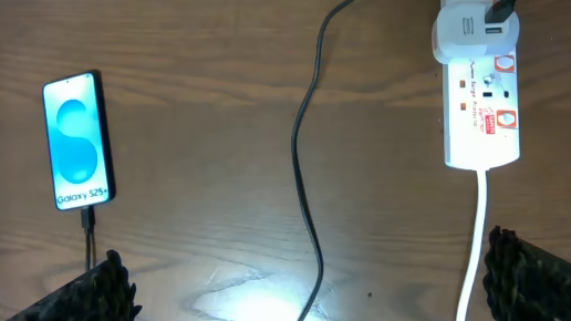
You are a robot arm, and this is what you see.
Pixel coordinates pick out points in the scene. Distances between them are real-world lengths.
The distance of the spot at 333,197 from the spot at 400,169 is about 75 millimeters.
The depth gap between the spot at 446,43 and the farther spot at 372,279 is 57 millimeters.
Of the spot at 333,197 and the spot at 540,296, the one farther from the camera is the spot at 333,197.
The spot at 263,55 appears at a camera distance of 401 millimeters.
The spot at 446,43 and the spot at 372,279 are 241 millimeters apart.
The estimated depth of the spot at 352,151 from the camera is 379 millimeters.
